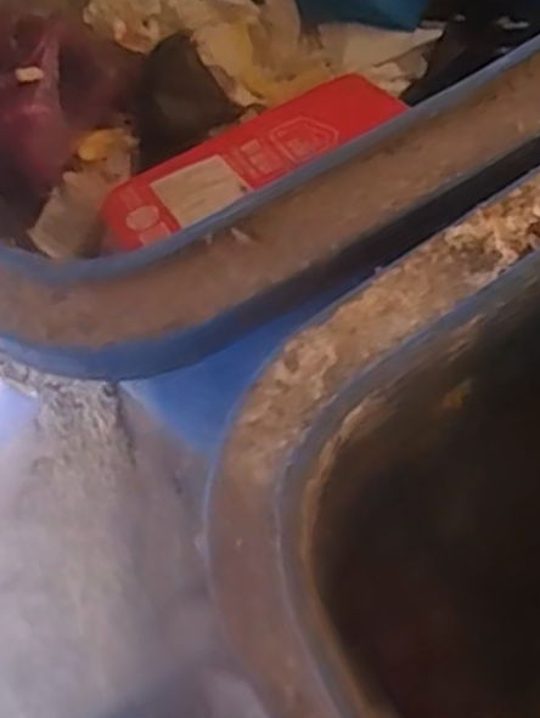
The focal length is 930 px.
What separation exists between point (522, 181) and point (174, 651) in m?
0.931

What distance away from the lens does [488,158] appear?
0.376 meters

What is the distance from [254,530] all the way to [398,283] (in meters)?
0.107

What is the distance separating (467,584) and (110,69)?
53.7cm

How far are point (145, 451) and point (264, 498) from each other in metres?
0.959

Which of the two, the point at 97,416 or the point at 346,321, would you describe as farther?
the point at 97,416

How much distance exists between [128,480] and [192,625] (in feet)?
0.679

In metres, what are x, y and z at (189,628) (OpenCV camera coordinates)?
(-0.099, 0.330, 1.177)

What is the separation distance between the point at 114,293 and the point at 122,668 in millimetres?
911

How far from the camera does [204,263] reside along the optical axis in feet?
1.182

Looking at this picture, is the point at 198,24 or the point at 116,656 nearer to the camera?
the point at 198,24

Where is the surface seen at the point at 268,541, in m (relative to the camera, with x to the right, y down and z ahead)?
(-0.001, 0.063, 0.330)

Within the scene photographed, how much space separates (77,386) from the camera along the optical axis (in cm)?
132.0

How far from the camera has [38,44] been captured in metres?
0.709

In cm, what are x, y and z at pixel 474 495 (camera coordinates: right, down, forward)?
(17.8, 11.8, 82.5)

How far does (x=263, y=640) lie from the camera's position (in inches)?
12.75

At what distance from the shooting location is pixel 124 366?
0.367 m

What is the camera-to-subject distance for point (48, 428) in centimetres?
129.3

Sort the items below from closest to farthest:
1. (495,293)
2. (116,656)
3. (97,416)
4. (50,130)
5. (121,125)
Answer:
(495,293) < (50,130) < (121,125) < (116,656) < (97,416)

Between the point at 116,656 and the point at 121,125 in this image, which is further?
the point at 116,656

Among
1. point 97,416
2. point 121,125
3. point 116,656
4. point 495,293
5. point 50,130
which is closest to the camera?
point 495,293

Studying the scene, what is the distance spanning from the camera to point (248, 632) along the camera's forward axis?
12.83 inches

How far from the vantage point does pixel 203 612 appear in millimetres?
1189
